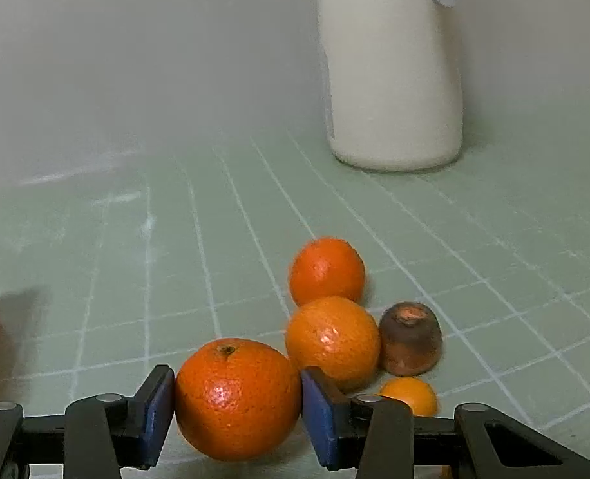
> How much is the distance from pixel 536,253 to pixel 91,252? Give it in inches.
11.9
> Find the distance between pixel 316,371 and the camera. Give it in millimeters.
130
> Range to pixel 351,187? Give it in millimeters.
385
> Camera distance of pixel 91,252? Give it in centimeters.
32.6
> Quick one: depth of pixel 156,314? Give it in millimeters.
252
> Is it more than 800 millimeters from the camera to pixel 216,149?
no
